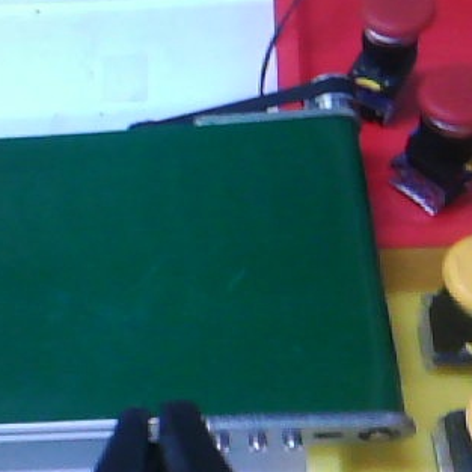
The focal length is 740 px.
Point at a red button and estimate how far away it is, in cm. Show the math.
Location: (395, 8)
Edge pixels: (362, 12), (433, 12)
Span in the image = 433 - 362 = 71 px
Physical span ≈ 3.4 cm
Depth = focal length · physical span / span in the image = 740 · 3.4 / 71 = 35.4 cm
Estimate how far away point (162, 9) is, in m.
0.50
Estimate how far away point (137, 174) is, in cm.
34.9
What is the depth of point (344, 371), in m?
0.29
